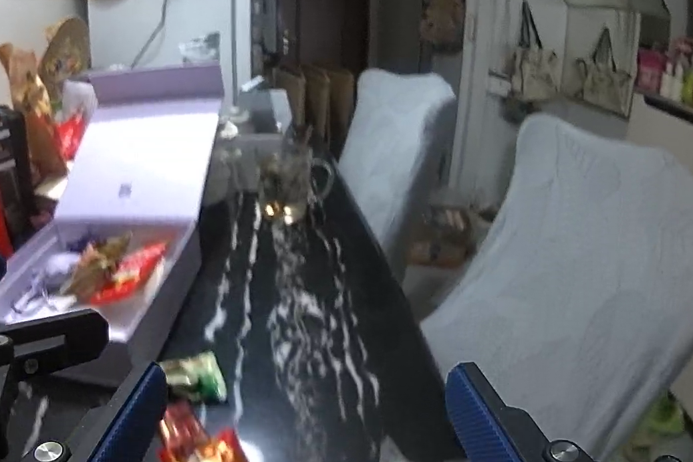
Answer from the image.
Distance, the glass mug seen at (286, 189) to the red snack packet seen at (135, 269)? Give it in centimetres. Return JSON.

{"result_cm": 25.4}

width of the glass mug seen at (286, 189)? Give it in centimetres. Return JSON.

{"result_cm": 11.4}

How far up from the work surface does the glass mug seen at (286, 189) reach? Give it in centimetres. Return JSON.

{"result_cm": 10.0}

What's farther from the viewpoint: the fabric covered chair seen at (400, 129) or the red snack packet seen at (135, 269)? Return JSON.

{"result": "fabric covered chair"}

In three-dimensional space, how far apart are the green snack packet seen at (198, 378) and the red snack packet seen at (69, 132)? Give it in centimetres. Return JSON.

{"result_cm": 58.4}

